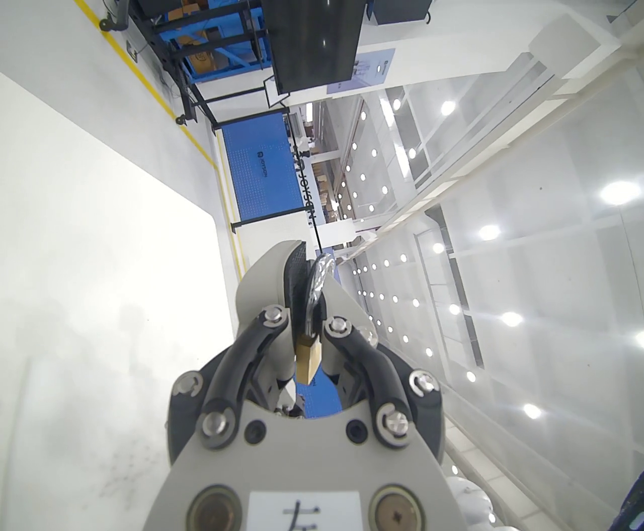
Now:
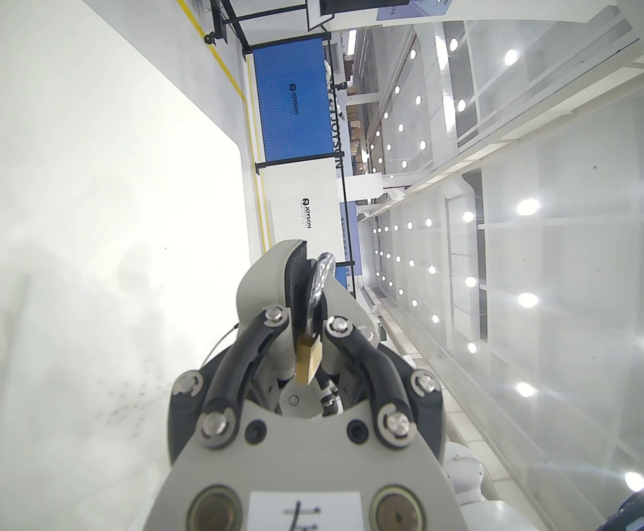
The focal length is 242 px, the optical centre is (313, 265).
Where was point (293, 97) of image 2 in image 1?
[261, 163]
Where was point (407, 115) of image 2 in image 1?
[367, 166]
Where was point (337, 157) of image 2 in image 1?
[308, 209]
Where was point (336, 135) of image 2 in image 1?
[305, 189]
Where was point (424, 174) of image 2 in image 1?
[391, 215]
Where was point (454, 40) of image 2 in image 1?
[396, 100]
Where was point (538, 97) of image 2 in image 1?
[477, 137]
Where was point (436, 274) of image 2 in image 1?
[420, 306]
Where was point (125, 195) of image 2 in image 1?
[112, 276]
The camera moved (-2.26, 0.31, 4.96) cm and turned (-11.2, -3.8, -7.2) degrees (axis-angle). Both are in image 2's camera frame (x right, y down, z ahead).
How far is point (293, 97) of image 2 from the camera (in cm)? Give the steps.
Same point in image 1: (261, 163)
Lens distortion: small
With the camera's turn undone = (261, 163) rotated by (11.2, 3.8, 7.2) degrees = (290, 98)
Shift in x = 290 - 293 = -3 px, too small to triangulate
Depth by eye ~ 311.0 cm
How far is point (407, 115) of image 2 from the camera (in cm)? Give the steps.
Same point in image 1: (367, 166)
Lens distortion: small
With the camera's turn undone = (367, 166) rotated by (11.2, 3.8, 7.2) degrees = (408, 112)
Shift in y = 112 - 115 = -3 px, too small to triangulate
Depth by eye ~ 655.1 cm
